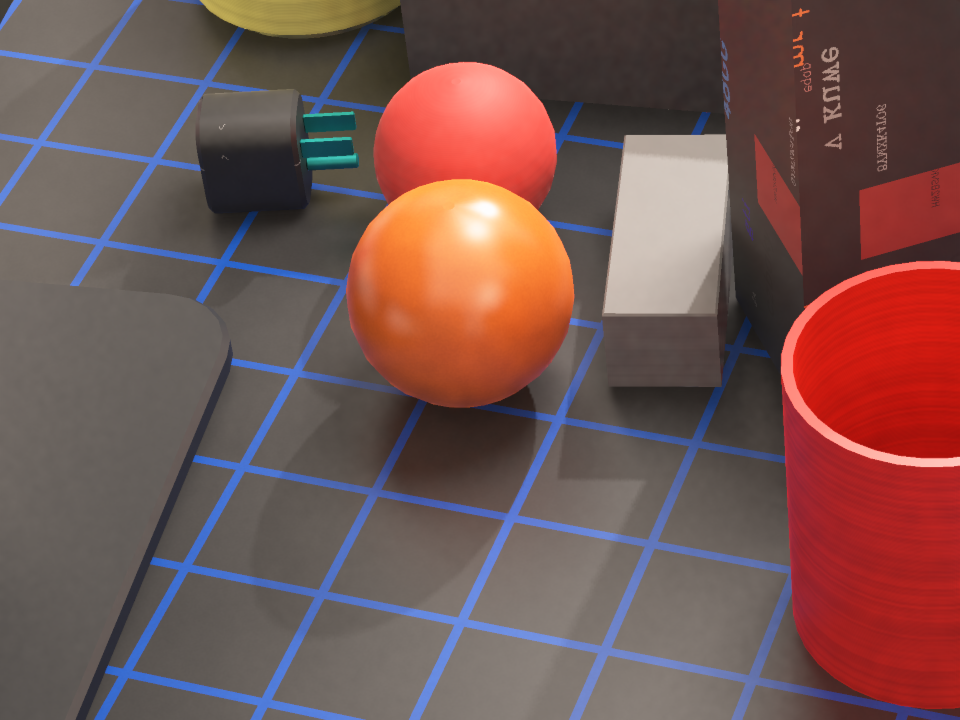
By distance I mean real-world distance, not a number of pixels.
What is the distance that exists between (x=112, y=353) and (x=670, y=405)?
17.0 centimetres

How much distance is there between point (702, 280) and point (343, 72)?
0.19m

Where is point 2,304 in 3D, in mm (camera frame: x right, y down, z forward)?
(-147, -17, 1048)

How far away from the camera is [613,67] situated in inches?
43.23

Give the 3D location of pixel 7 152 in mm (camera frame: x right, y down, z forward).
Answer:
(-156, -68, 1121)

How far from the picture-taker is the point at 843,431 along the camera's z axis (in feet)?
3.05

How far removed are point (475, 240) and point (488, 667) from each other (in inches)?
4.86

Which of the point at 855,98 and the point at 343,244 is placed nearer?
the point at 855,98

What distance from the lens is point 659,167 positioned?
1.04 meters

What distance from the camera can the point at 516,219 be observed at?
0.97 metres

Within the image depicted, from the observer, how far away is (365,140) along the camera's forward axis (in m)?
1.11

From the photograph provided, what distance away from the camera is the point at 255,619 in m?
0.95

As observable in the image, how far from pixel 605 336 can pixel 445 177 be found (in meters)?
0.07

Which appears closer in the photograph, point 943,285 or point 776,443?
point 943,285

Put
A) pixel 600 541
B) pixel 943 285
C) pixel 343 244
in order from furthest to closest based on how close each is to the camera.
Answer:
pixel 343 244, pixel 600 541, pixel 943 285

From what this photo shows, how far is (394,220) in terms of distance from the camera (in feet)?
3.21

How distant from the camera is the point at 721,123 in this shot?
1096mm
